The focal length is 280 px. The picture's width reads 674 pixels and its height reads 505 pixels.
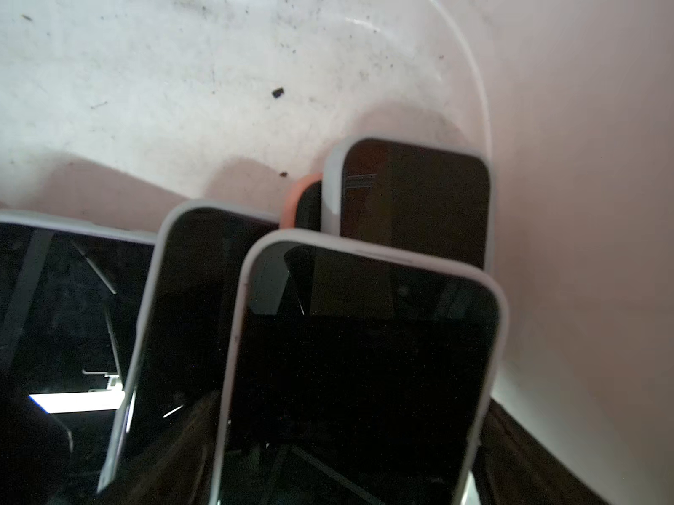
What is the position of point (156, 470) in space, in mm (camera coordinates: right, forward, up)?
(-41, 64, -46)

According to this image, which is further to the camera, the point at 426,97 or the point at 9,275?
the point at 426,97

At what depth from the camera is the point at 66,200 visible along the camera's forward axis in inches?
4.06

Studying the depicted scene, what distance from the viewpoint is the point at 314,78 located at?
0.371 ft

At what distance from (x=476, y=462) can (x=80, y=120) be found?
0.17m

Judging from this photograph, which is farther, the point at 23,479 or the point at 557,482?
the point at 23,479

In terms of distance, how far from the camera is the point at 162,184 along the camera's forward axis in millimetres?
108

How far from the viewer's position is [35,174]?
10.0 cm

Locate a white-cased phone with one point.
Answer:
(360, 350)

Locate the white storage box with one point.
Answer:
[596,218]

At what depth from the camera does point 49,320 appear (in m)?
0.09

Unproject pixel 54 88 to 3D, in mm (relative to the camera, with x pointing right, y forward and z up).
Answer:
(-99, 99, 53)

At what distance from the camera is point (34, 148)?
3.92 inches

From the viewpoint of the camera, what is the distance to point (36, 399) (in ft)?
0.30

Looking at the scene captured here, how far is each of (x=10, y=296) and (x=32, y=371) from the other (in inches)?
0.90

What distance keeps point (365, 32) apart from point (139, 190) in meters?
0.11

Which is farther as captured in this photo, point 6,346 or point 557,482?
point 6,346

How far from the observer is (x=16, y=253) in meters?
0.09

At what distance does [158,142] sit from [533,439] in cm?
14.6
